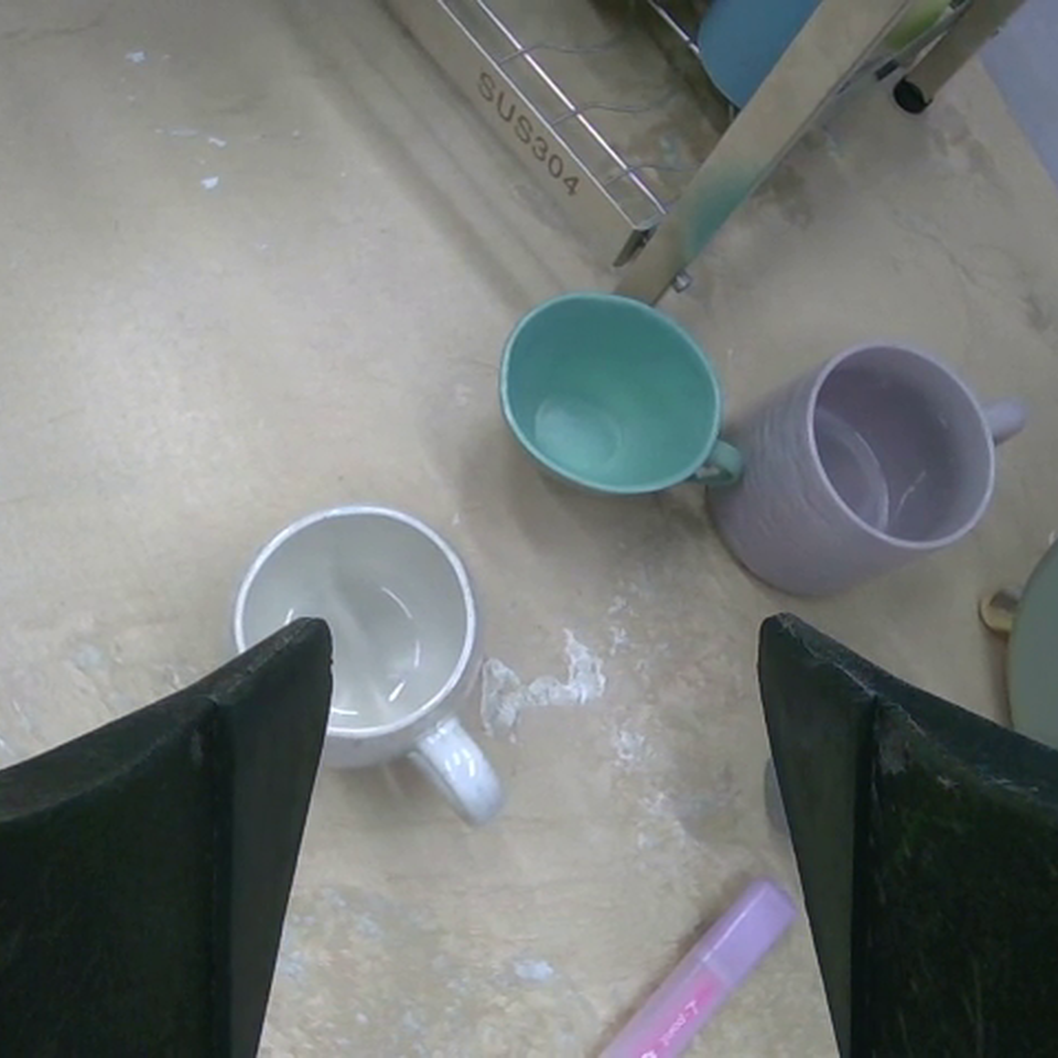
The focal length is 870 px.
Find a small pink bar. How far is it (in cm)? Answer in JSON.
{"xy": [748, 931], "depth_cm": 36.3}
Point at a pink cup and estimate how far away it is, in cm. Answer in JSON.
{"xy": [871, 457], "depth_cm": 42.8}
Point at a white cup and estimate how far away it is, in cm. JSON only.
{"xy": [371, 571], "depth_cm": 34.1}
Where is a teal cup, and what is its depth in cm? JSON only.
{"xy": [611, 395], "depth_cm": 40.3}
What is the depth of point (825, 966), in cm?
11.8
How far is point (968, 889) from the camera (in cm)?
7.6
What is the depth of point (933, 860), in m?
0.083
